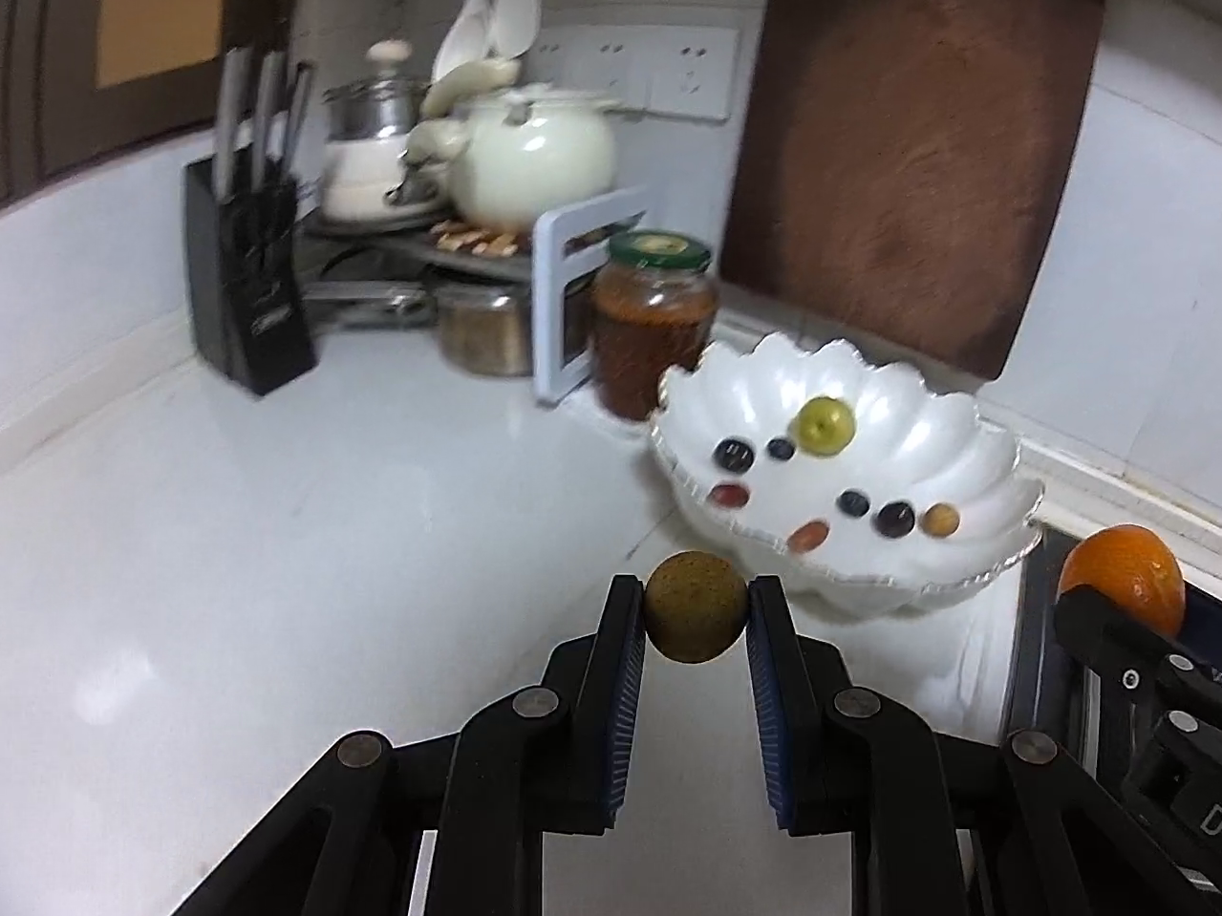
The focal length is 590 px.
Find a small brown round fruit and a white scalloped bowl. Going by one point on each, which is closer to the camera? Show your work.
Small brown round fruit: at (693, 597), depth ≈ 11.1 cm
White scalloped bowl: at (921, 446), depth ≈ 47.3 cm
Depths: 11.1 < 47.3
Closer to the camera: small brown round fruit
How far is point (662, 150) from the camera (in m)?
0.522
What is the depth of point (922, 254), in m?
0.424
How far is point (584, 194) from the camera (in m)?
0.468
